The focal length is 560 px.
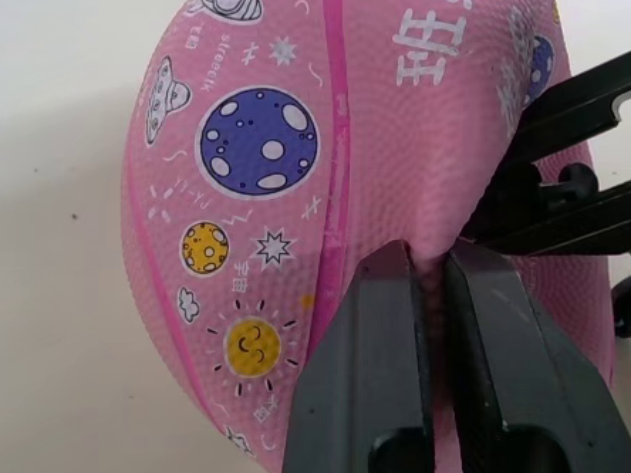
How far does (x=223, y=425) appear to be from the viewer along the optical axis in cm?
11.8

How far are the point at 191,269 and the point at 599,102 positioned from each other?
0.102 m

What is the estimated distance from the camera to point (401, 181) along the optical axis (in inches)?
3.75

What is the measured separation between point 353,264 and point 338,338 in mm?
30

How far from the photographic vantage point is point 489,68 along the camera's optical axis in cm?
9.1

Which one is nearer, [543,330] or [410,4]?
[543,330]

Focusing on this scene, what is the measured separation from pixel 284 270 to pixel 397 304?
0.034 metres

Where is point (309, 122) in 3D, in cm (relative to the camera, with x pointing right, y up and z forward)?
(-0.1, 2.1, 10.4)

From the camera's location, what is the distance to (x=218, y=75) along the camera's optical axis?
0.114m

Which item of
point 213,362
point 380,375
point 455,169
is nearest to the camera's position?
point 380,375

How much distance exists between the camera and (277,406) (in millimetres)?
108

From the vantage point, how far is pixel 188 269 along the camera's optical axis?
11.9 centimetres

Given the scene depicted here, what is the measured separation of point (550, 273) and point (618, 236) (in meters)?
0.019

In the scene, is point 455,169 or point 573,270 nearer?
point 455,169

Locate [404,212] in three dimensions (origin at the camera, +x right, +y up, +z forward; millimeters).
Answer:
(15, 4, 95)

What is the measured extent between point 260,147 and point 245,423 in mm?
54

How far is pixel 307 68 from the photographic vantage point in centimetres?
10.4

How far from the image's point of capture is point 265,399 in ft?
0.362

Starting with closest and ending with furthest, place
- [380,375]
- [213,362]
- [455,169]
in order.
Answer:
[380,375]
[455,169]
[213,362]

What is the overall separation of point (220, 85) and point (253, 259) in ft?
0.116

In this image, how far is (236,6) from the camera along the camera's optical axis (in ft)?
0.374

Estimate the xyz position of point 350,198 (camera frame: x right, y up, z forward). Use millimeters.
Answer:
(6, 7, 100)

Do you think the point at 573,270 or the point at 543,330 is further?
the point at 573,270
